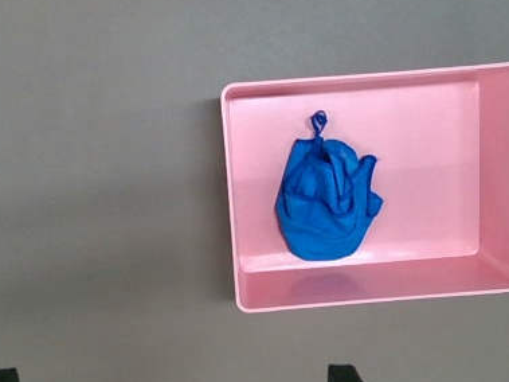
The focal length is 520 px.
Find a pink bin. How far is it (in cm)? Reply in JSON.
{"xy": [451, 133], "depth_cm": 61.8}
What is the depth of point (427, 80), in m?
0.605
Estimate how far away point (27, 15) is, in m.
0.598
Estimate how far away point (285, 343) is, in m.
0.662
